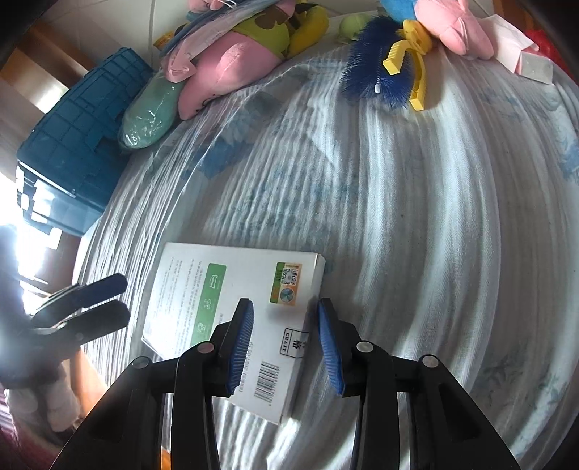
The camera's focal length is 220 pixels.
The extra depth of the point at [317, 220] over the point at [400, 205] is 2.4 cm.
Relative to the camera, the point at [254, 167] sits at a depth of 19.8 cm.
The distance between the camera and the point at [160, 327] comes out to 16.8 cm.
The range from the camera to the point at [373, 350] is 7.3 cm.
